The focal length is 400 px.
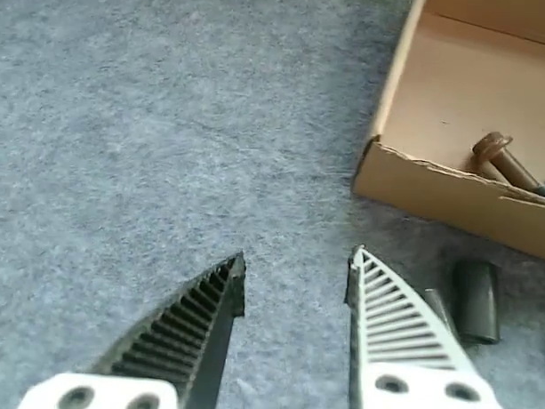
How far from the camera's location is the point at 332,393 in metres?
0.17

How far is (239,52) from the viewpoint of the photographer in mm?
259

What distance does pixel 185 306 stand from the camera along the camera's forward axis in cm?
10.5

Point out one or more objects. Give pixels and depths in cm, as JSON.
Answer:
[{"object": "loose black sleeve", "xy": [476, 300], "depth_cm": 17.9}]

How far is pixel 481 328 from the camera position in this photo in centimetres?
17.3

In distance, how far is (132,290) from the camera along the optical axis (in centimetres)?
19.3

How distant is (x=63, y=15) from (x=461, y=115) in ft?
0.88

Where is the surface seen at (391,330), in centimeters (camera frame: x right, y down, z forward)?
(2.8, 3.0, 9.6)

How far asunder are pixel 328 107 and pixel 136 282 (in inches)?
5.73

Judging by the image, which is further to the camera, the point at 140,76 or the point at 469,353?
the point at 140,76

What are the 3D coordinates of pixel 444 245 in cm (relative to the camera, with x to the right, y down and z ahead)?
(8.6, 2.1, 20.2)

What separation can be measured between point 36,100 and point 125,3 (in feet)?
0.31

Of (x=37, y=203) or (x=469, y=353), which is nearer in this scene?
(x=469, y=353)

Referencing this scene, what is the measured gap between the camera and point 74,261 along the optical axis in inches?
7.83

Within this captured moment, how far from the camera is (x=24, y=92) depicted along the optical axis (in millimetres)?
246

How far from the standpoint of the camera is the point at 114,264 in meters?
0.20

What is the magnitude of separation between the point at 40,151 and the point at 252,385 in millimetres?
172
